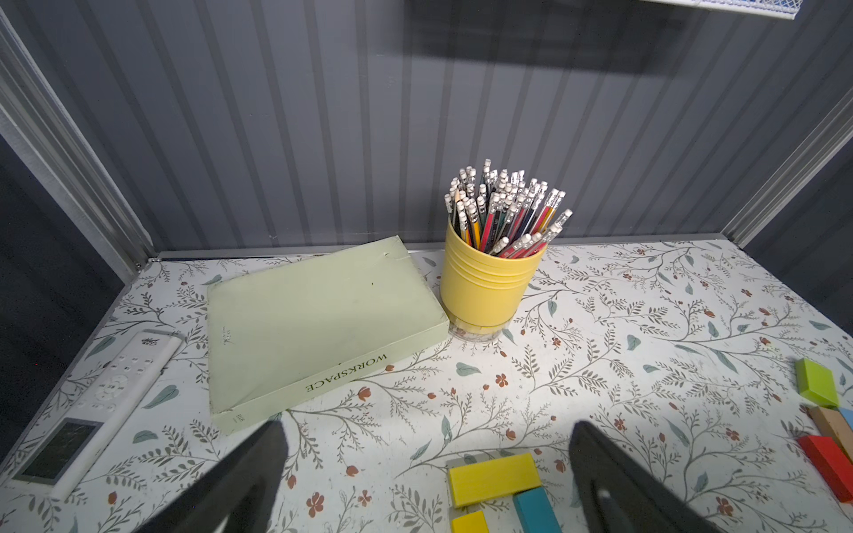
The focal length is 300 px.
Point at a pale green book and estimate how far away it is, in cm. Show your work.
Location: (323, 313)
Endpoints: (285, 265), (337, 387)
Span in pixels = sqrt((337 - 285)^2 + (387 - 265)^2) = 133 px
True span ≈ 17.6 cm
Distance from the camera = focal length * true span / span in pixels = 300 * 17.6 / 133 = 39.7 cm
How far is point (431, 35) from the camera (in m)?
0.374
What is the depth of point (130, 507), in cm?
26.8
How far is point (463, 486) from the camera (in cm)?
29.0
